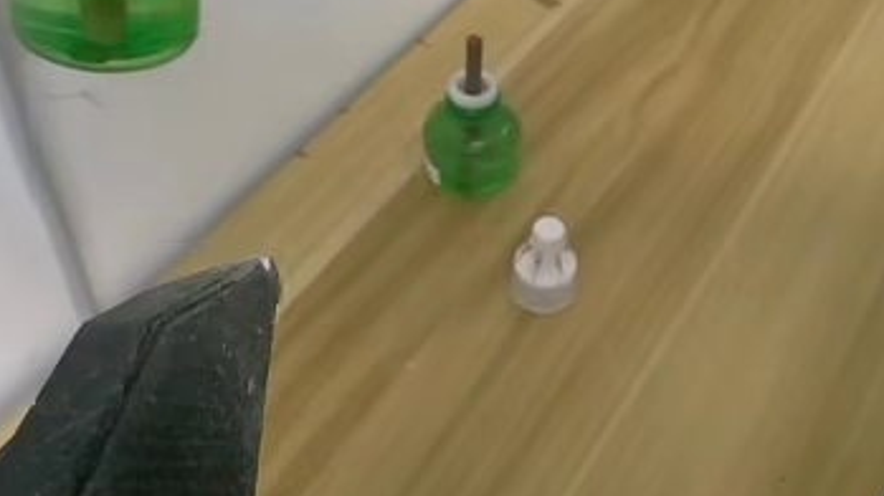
the small white cap at (545, 264) physical width: 1.0 inches
the small white cap at (545, 264) length estimate: 1.5 inches
estimated depth of the small white cap at (545, 264): 15.2 inches
